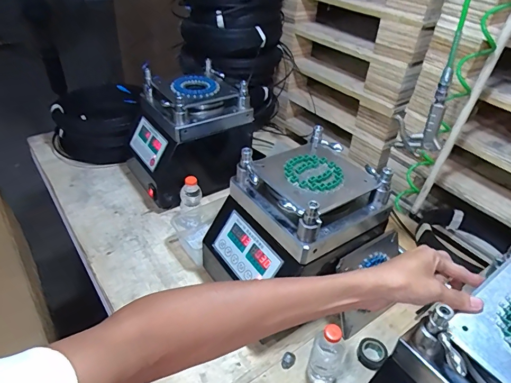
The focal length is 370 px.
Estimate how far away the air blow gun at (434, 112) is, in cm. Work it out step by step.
Endpoints: (446, 65), (431, 151)
True size ≈ 16.4 cm
Apparent size = √((446 - 431)² + (151 - 65)²) = 87 px
Distance from the camera = focal length · true size / apparent size = 370 · 16.4 / 87 = 69.7 cm
